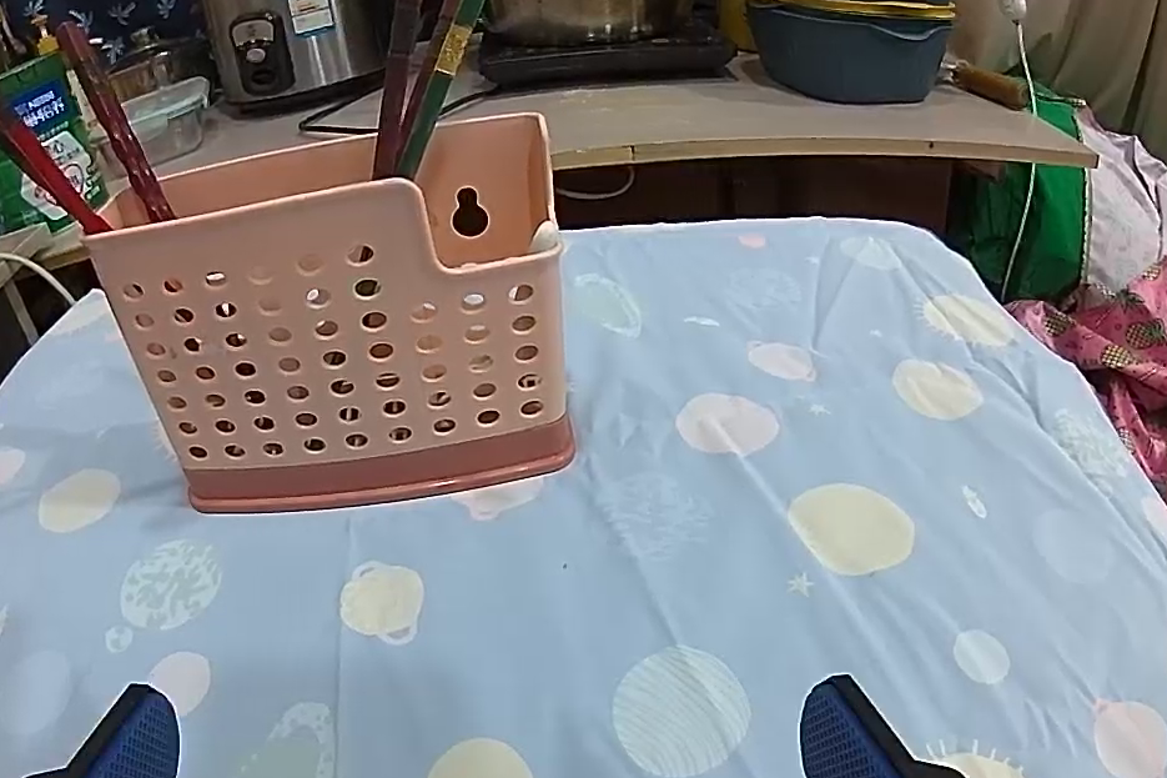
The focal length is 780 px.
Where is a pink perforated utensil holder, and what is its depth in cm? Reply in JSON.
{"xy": [351, 350], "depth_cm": 29.5}
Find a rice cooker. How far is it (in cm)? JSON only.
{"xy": [288, 13], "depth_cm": 76.9}
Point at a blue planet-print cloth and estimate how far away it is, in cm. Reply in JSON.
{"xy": [613, 575], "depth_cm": 29.3}
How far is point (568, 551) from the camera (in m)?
0.306
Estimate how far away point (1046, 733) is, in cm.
20.8
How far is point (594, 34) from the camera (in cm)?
73.1
